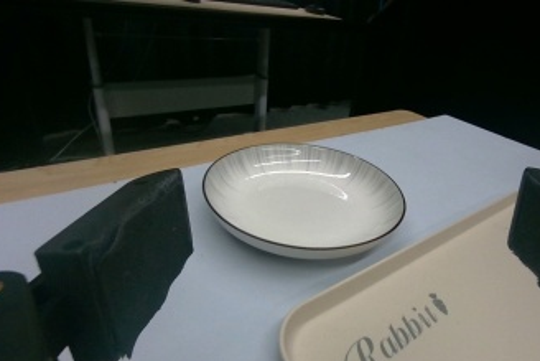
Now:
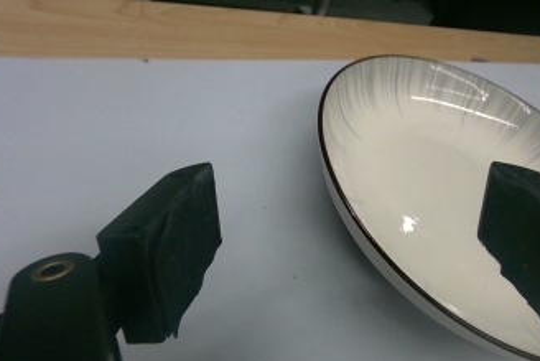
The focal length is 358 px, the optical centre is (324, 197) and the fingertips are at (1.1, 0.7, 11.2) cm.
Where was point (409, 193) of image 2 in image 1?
[272, 212]
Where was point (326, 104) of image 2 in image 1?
[209, 176]
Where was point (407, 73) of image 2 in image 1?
[264, 152]
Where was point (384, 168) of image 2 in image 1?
[257, 204]
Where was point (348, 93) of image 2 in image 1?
[226, 170]
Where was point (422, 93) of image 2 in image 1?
[278, 160]
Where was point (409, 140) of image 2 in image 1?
[275, 188]
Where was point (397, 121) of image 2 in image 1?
[264, 178]
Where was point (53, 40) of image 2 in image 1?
[60, 186]
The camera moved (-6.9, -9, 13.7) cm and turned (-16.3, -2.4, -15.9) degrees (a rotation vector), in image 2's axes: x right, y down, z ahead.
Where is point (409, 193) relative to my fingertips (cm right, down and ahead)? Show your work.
Match in image 1: (272, 212)
Lens distortion: small
Corrected for the turn = (272, 212) rotated by (16.3, 2.4, 15.9) degrees = (298, 96)
Disparity in x = 298 - 409 = -111 px
Pixels from centre = 298 - 324 = -26 px
Depth = (focal length * move right - pixels from centre * move ahead) / disparity = (358 * (-6.9) - (-26) * 13.7) / (-111) = (-2470.2 - (-356.2)) / (-111) = -2114 / (-111) = 19.0 cm
Right of the camera = (x - centre x) * depth / focal length = (409 - 324) * 19.0 / 358 = 4.5 cm
Down from the camera = (y - centre y) * depth / focal length = (193 - 197) * 19.0 / 358 = -0.2 cm
Offset = (right, down, depth) - fingertips = (4.5, -0.2, 19.0) - (1.1, 0.7, 11.2) = (3.4, -0.9, 7.8) cm
Between the fingers? no
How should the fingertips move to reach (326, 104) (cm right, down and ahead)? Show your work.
Match in image 1: (209, 176)
Lens distortion: small
Corrected for the turn = (209, 176) rotated by (16.3, 2.4, 15.9) degrees = (243, 40)
Disparity in x = 243 - 326 = -83 px
Pixels from centre = 243 - 324 = -81 px
Depth = (focal length * move right - pixels from centre * move ahead) / disparity = (358 * (-6.9) - (-81) * 13.7) / (-83) = (-2470.2 - (-1109.7)) / (-83) = -1360.5 / (-83) = 16.4 cm
Right of the camera = (x - centre x) * depth / focal length = (326 - 324) * 16.4 / 358 = 0.1 cm
Down from the camera = (y - centre y) * depth / focal length = (104 - 197) * 16.4 / 358 = -4.3 cm
Offset = (right, down, depth) - fingertips = (0.1, -4.3, 16.4) - (1.1, 0.7, 11.2) = (-1.0, -5.0, 5.2) cm
Between the fingers? no
